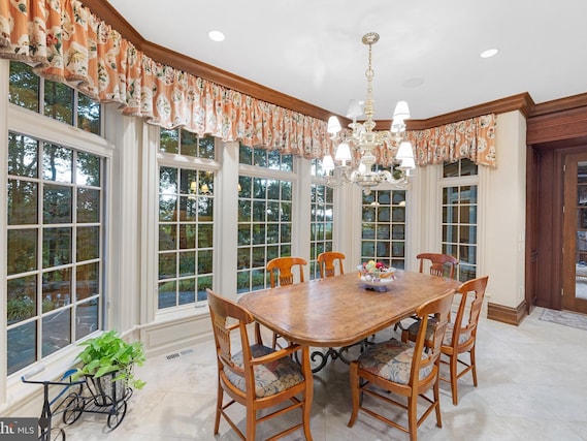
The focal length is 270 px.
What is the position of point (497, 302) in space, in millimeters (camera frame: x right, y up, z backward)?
(2744, -1094, -3580)

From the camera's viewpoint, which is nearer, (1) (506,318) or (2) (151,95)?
(2) (151,95)

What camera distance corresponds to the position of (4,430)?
57.7 inches

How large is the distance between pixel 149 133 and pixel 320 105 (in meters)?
2.24

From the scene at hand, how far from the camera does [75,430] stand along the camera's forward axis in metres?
1.76

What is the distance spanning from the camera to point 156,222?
2.64 meters

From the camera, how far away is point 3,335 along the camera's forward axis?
1516 millimetres

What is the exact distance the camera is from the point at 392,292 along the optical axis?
2.31m

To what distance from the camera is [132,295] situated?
2.48 metres

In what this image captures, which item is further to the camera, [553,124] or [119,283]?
[553,124]

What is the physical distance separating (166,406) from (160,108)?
96.8 inches

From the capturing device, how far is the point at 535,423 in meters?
1.82

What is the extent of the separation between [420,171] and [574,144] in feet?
6.45

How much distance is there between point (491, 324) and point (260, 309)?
3.30 metres

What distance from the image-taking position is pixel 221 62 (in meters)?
2.74

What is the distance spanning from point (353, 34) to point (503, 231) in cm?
314

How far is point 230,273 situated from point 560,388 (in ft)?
10.5

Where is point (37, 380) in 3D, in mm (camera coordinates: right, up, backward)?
(-1650, -1033, -1766)

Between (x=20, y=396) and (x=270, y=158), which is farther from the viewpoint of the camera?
(x=270, y=158)

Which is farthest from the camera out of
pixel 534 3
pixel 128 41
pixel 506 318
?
pixel 506 318

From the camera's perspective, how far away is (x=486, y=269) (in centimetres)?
369

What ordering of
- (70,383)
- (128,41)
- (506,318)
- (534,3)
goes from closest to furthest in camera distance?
(70,383), (534,3), (128,41), (506,318)

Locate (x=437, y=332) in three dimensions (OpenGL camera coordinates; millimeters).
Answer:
(884, -681, -1636)
